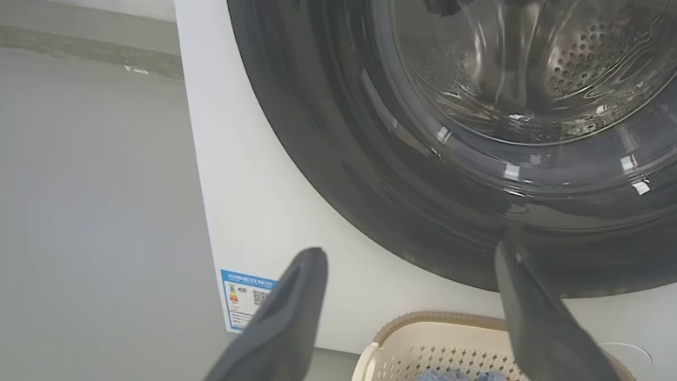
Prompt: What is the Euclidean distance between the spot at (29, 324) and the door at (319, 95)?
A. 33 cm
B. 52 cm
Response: B

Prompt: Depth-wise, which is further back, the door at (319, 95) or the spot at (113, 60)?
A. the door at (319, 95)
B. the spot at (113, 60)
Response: B

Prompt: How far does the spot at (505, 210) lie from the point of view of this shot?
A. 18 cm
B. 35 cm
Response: B

